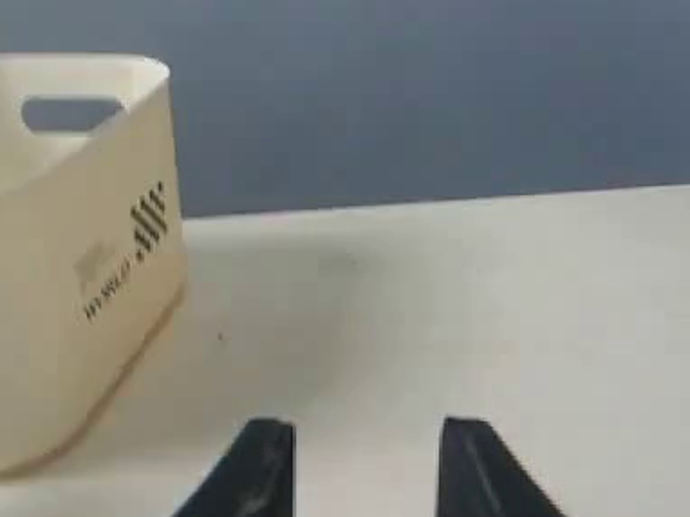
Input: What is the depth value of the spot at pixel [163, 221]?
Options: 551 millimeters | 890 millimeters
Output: 551 millimeters
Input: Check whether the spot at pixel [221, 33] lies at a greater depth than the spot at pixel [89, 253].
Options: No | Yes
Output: Yes
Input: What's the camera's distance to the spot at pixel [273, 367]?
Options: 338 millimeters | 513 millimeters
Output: 513 millimeters
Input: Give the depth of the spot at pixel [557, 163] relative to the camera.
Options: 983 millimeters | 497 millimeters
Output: 983 millimeters
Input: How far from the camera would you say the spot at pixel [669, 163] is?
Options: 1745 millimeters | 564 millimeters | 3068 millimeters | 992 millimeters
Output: 992 millimeters
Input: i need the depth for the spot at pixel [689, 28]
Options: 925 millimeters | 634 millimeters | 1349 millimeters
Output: 925 millimeters
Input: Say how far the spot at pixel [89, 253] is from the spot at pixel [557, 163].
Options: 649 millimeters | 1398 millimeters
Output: 649 millimeters
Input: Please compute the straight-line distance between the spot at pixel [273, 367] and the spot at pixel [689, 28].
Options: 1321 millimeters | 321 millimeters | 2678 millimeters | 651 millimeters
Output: 651 millimeters
